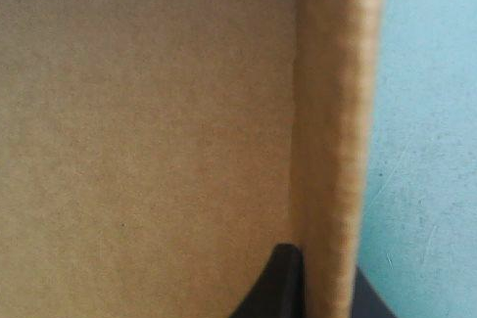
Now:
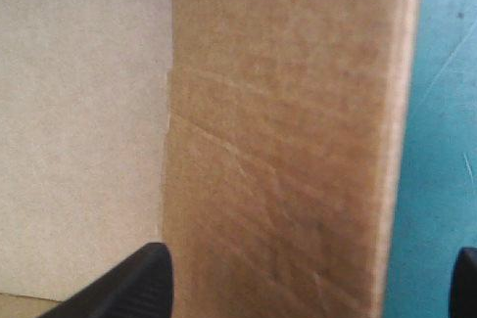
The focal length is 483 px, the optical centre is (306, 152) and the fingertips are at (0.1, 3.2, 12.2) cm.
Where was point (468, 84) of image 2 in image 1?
[386, 210]
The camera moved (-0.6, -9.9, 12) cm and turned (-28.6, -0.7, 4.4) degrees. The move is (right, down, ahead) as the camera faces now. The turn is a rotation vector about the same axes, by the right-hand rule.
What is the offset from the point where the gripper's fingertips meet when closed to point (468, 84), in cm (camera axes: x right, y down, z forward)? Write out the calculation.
Match in image 1: (386, 210)
Lens distortion: small
Corrected for the turn = (386, 210) rotated by (28.6, 0.7, -4.4) degrees = (393, -48)
Disparity in y = -48 - 84 = -132 px
Pixels from centre = -48 - 152 = -200 px
Depth = (focal length × move down - pixels from centre × move ahead) / disparity = (483 × (-9.9) - (-200) × 12) / (-132) = (-4781.7 - (-2400)) / (-132) = -2381.7 / (-132) = 18.0 cm
Right of the camera = (x - centre x) × depth / focal length = (468 - 306) × 18.0 / 483 = 6.0 cm
Down from the camera = (y - centre y) × depth / focal length = (84 - 152) × 18.0 / 483 = -2.5 cm
From the fingertips = (right, down, depth) - fingertips = (6.0, -2.5, 18.0) - (0.1, 3.2, 12.2) = (5.9, -5.7, 5.8) cm
Between the fingers? no
